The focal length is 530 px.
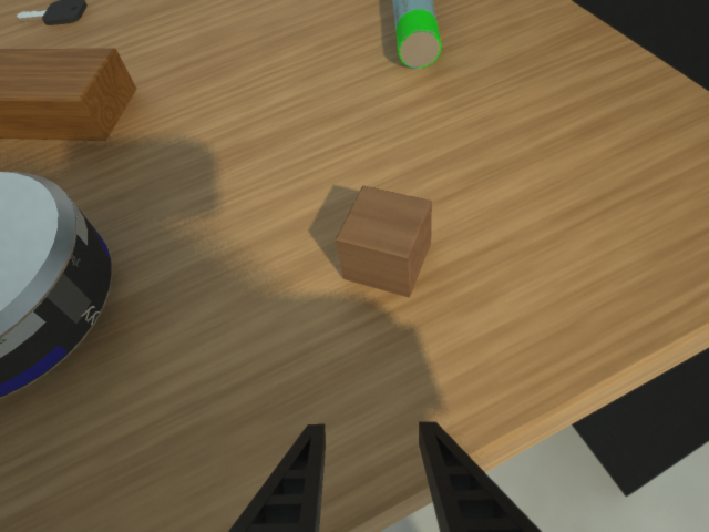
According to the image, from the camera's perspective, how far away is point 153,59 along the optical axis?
11.70 inches

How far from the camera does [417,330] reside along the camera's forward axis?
18.3cm

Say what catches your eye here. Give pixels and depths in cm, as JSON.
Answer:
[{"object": "key", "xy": [58, 12], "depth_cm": 33.3}, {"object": "battery", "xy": [417, 32], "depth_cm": 25.0}, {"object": "block", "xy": [384, 239], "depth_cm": 17.5}]

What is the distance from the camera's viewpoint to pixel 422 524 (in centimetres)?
100.4

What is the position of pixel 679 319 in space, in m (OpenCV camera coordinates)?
(0.108, 0.018, 0.175)

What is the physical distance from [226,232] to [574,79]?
0.176m

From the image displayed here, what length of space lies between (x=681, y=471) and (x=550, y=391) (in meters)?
1.072

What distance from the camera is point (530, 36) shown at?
0.894ft

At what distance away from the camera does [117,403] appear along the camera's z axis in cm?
18.0

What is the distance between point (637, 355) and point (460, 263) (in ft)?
0.214

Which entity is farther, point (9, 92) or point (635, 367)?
point (9, 92)

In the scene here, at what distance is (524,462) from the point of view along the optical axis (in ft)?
3.439

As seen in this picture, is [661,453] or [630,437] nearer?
[661,453]

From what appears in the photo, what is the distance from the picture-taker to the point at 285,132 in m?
0.250

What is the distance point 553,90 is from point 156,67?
209 mm

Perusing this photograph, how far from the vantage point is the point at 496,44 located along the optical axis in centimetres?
27.1

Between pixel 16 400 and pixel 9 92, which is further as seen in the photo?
pixel 9 92

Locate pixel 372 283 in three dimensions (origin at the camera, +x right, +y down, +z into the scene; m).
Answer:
(0.007, 0.006, 0.192)
